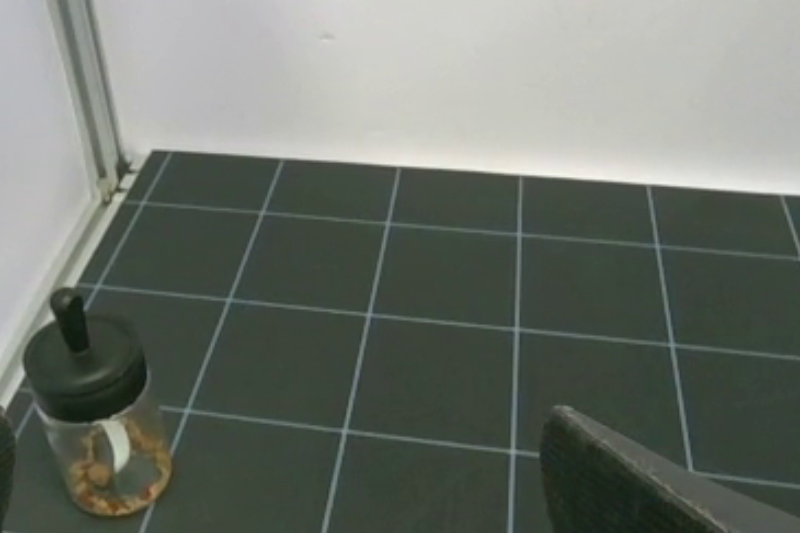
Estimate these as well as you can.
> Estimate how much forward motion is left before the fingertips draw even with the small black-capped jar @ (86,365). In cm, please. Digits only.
18.9
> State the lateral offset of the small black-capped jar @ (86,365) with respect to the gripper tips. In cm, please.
10.2 left
